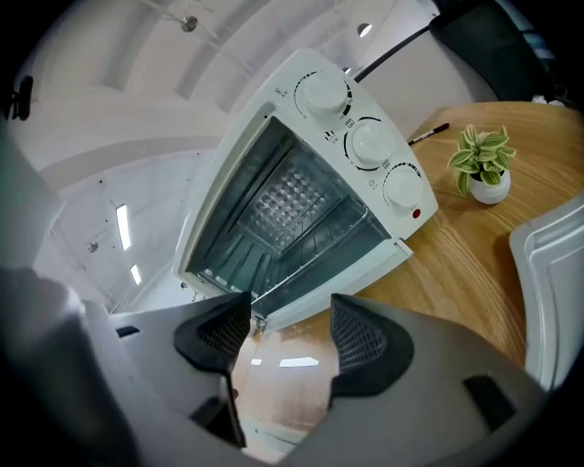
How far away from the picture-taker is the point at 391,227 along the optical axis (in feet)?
0.505

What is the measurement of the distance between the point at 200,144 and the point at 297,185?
6.347 feet

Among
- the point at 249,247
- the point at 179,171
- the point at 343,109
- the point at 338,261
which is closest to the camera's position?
the point at 343,109

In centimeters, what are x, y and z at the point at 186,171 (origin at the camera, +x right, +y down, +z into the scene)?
(-307.9, -168.7, 331.9)

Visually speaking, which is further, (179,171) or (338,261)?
(179,171)

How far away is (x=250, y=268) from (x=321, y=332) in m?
0.248

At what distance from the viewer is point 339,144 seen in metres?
0.115

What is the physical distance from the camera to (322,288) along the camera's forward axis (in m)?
0.220

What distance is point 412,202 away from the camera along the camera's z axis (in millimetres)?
122

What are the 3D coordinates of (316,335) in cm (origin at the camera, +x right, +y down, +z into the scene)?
(4.2, 18.1, 19.6)

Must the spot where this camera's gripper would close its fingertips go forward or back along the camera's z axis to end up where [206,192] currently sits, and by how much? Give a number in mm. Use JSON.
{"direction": "forward", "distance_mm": 41}

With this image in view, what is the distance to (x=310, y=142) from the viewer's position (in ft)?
0.402

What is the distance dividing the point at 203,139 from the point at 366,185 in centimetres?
213.9

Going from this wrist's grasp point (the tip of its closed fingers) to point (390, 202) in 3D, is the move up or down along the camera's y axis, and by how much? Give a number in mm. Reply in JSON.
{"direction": "up", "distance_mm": 82}

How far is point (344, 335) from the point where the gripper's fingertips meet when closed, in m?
0.056

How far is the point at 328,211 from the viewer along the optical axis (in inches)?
16.01

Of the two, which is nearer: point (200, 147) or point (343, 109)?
point (343, 109)

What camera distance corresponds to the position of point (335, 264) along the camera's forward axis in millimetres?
232

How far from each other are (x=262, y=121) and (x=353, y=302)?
169 millimetres

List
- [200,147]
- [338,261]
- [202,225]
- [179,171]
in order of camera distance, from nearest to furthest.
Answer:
[202,225] < [338,261] < [200,147] < [179,171]

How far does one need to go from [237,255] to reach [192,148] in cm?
186.8

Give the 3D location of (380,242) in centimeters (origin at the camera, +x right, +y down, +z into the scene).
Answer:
(13.2, 2.1, 18.1)

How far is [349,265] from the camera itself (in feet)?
0.677

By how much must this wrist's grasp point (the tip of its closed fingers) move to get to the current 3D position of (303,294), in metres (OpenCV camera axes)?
(0.031, 0.075, 0.144)

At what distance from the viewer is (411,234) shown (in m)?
0.152

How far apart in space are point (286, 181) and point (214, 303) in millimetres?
359
